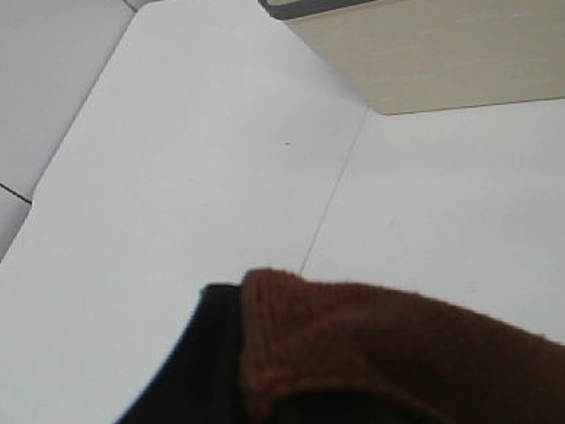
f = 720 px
The point at (197,19) vs the point at (259,177): is the first one nearer the camera? Return a boolean. false
the camera and the point at (239,172) more than 40 centimeters apart? Return a boolean. true
what depth is the point at (98,232) at
Give it in centimeters. 103 centimeters
camera to the point at (508,29) distance pls
Give it in centimeters. 61 centimeters
How much more depth does the point at (89,26) have than the point at (482,105)? Give it in centimeters. 50 centimeters
How far does the point at (197,19) sit from the point at (259,177)? Give it in centimeters. 39 centimeters
Estimate the real-world distance between the point at (508,29) and the point at (239,172). Give it in centimeters. 40 centimeters
How far would I have to move to get from the point at (89,26) to the point at (98,232) in a straight line? Give it in centimeters. 42 centimeters
